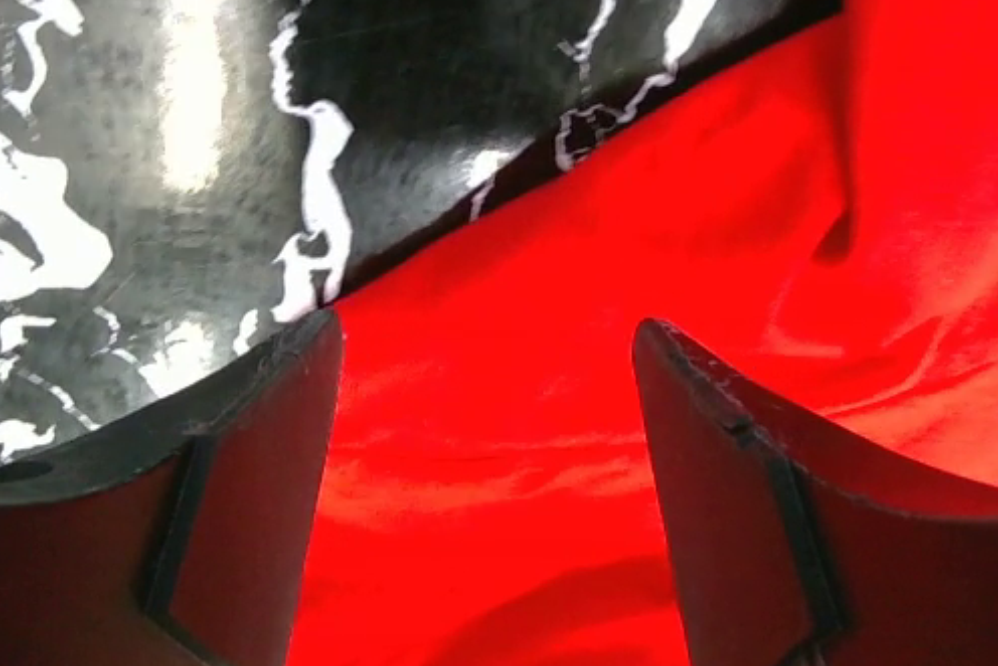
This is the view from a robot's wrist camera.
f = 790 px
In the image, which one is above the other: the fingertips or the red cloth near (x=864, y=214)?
the red cloth near (x=864, y=214)
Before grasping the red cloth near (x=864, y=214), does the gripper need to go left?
no
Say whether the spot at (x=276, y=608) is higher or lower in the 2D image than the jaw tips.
lower
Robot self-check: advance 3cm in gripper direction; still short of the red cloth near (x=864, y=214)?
no
